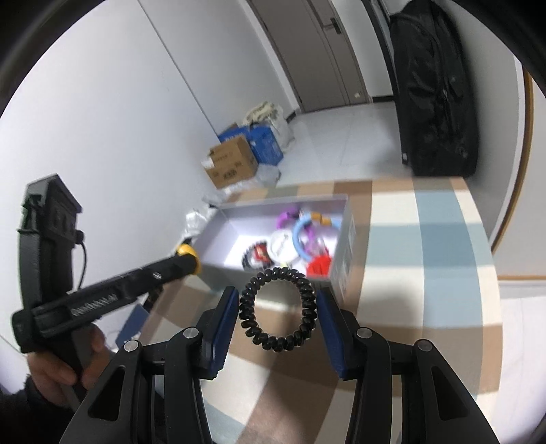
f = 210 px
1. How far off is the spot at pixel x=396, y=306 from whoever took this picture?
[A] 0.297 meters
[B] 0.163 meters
[B]
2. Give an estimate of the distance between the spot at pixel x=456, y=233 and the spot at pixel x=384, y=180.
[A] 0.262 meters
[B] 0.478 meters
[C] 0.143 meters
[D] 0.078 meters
[C]
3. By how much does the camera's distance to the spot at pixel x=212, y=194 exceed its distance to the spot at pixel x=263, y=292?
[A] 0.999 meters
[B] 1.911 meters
[A]
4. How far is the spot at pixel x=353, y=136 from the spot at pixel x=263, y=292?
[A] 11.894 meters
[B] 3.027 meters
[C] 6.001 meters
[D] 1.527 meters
[D]
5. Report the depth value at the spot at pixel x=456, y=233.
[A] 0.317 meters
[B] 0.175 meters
[B]
